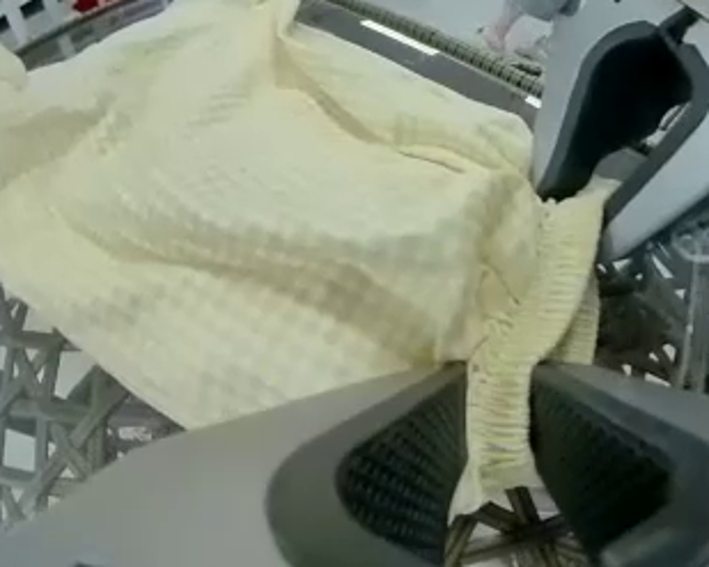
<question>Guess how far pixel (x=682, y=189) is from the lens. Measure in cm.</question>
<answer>7.5</answer>
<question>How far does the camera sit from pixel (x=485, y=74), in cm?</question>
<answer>21.0</answer>
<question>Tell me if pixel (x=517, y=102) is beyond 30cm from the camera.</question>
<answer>No.</answer>
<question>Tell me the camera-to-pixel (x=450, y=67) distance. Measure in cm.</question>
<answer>22.2</answer>
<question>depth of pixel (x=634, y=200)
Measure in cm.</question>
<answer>9.2</answer>
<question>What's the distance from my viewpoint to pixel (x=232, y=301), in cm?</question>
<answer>14.8</answer>
